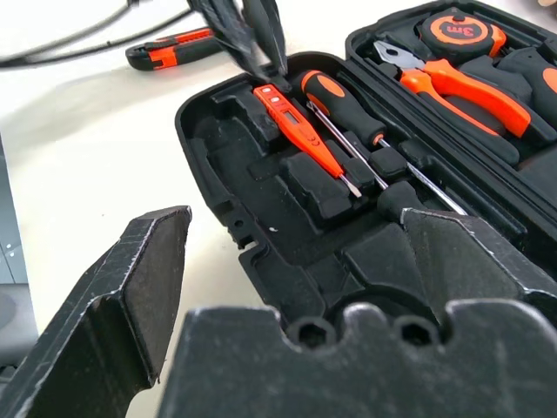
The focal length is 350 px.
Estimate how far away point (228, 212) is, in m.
0.19
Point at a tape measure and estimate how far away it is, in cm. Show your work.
Pixel: (455, 35)
Edge pixels: (424, 22), (495, 54)
Apparent span = √((495 − 424)² + (54 − 22)²) = 78 px
True span ≈ 6.3 cm
Depth = focal length × true span ÷ apparent span = 350 × 6.3 ÷ 78 = 28.3 cm
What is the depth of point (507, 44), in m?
0.28
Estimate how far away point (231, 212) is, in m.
0.19
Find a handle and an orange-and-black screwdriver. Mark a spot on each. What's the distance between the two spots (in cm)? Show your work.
Handle: pixel (329, 96), depth ≈ 25.0 cm
Orange-and-black screwdriver: pixel (297, 128), depth ≈ 23.4 cm
Offset in the image plane ≈ 3.7 cm
Depth offset = 25.0 − 23.4 = 1.6 cm
Total distance = √(offset in the image plane² + depth offset²) = √(3.7² + 1.6²) = 4.0 cm
